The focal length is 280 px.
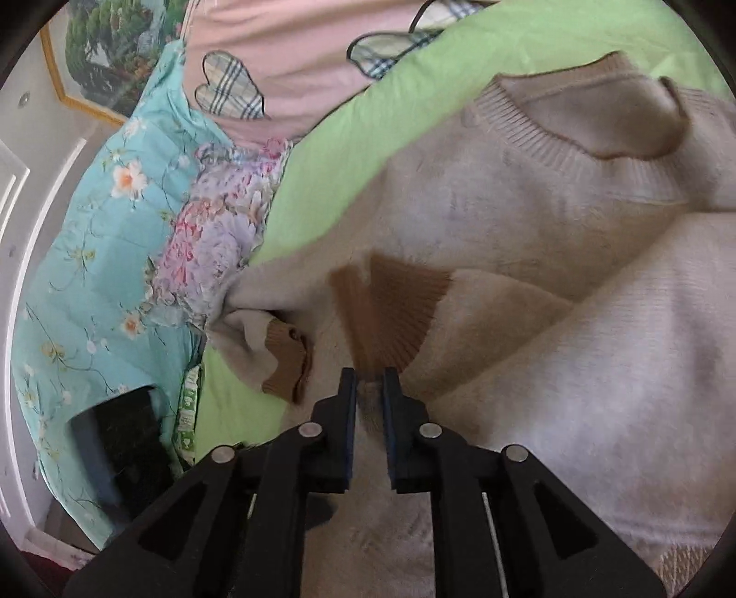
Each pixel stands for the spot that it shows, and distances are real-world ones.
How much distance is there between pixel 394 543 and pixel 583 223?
0.198m

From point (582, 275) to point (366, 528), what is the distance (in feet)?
0.599

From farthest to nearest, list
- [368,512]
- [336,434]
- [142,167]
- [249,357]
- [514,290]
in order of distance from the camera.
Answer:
[142,167] > [249,357] > [368,512] > [514,290] > [336,434]

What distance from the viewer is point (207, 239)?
495mm

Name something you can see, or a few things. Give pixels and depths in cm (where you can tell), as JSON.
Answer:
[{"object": "brown cuff", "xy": [395, 308]}, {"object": "turquoise floral blanket", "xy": [92, 258]}, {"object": "floral cloth", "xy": [216, 239], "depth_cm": 49.6}]

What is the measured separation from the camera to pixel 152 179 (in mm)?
459

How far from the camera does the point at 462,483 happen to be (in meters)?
0.055

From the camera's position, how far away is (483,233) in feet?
0.476

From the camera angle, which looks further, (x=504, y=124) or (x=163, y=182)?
(x=163, y=182)

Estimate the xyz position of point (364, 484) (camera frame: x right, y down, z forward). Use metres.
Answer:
(0.000, 0.113, 0.150)

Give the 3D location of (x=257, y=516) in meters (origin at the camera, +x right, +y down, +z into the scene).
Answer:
(-0.023, 0.046, 0.044)

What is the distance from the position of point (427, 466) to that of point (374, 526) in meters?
0.110

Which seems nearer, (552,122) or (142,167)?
(552,122)

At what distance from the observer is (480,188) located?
15.0cm

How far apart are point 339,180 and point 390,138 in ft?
0.269

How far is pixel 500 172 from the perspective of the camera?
0.142 m

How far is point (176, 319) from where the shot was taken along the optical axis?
53.7 centimetres

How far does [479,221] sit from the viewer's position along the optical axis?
148 millimetres
